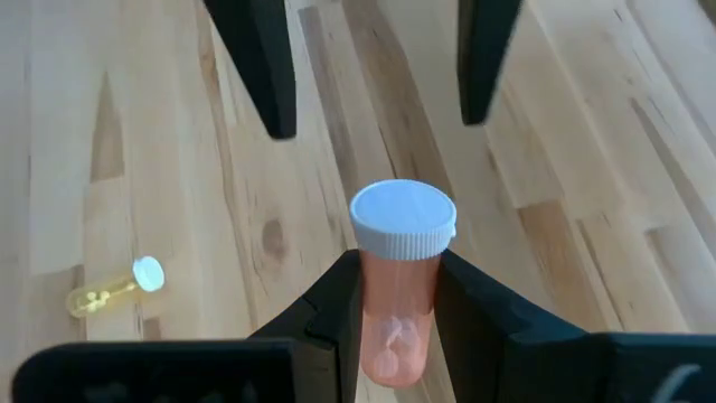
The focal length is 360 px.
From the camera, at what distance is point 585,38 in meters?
0.340

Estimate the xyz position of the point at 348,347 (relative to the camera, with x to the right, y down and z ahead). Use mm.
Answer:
(-3, 30, 74)

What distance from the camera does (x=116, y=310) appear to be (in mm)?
280

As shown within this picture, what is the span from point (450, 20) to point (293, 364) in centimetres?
37.8

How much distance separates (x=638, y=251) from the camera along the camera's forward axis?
0.933 ft

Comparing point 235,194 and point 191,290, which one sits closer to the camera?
point 191,290

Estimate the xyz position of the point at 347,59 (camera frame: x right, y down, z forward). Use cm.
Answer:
(-1.6, -13.3, 34.0)

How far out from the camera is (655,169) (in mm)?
302

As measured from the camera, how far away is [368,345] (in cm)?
10.2

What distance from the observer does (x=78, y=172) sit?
314mm

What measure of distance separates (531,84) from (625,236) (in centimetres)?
15.2

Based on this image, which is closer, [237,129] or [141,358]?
[141,358]

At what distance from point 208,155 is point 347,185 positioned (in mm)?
125

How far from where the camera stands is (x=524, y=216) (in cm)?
29.4

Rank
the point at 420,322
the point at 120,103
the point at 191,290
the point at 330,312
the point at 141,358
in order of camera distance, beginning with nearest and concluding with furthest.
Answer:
1. the point at 141,358
2. the point at 330,312
3. the point at 420,322
4. the point at 191,290
5. the point at 120,103

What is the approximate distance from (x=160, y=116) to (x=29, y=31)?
0.576 ft

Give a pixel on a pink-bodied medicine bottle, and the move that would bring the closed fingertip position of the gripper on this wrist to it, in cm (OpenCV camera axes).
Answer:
(394, 302), offset (-0.3, 0.8, -1.5)

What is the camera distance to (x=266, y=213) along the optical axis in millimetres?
300
